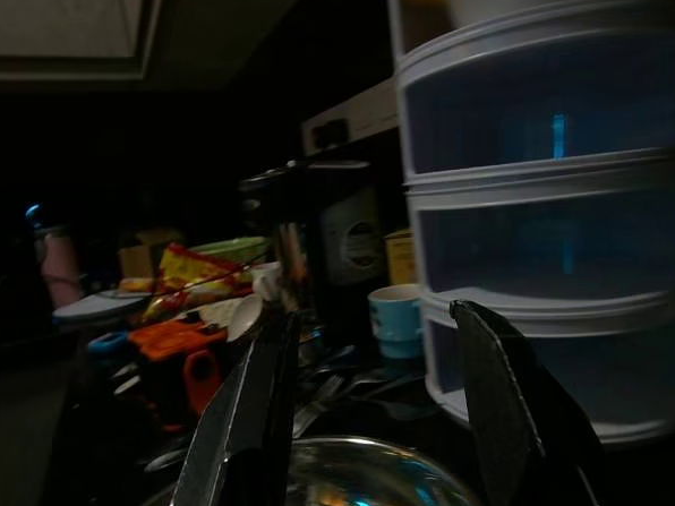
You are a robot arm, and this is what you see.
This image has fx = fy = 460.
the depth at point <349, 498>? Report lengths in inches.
It's 9.3 in away.
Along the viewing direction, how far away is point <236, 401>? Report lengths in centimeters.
The camera is 7.6 cm from point <236, 401>.
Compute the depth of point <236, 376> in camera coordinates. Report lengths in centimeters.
The depth is 8.1 cm.
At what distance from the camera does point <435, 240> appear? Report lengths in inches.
That's 16.7 in.
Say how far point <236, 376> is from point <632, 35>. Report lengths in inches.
Best guess: 14.8 in.
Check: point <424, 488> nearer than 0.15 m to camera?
no
